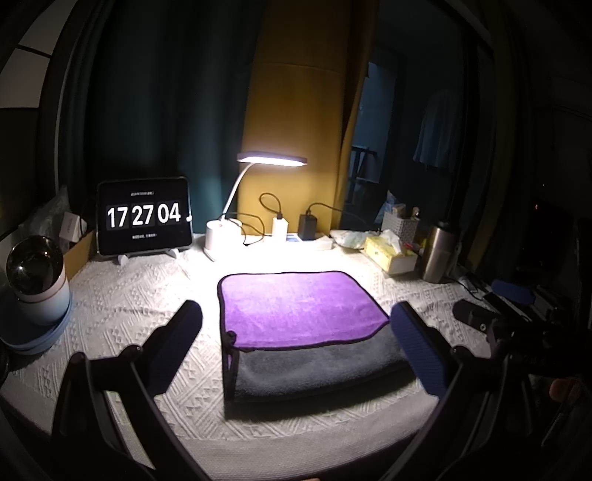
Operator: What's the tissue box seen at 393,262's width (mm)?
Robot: 60 millimeters
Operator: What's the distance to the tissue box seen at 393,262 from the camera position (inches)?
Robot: 20.3 inches
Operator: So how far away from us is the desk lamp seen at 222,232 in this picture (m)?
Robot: 0.534 meters
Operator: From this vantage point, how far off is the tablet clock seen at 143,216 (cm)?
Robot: 46.3 centimeters
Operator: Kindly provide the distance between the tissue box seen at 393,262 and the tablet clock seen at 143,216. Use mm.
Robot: 624 millimeters
